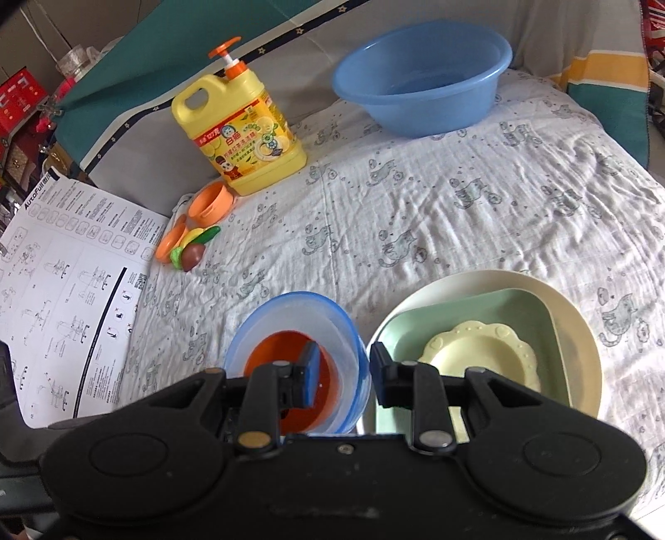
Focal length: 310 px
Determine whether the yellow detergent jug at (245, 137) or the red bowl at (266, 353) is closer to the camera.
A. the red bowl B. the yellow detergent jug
A.
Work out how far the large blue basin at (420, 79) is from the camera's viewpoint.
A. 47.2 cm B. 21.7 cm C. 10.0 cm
A.
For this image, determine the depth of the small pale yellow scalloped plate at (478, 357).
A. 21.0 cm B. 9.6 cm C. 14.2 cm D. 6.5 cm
A.
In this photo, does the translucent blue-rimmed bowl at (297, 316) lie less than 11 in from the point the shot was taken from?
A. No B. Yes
B.
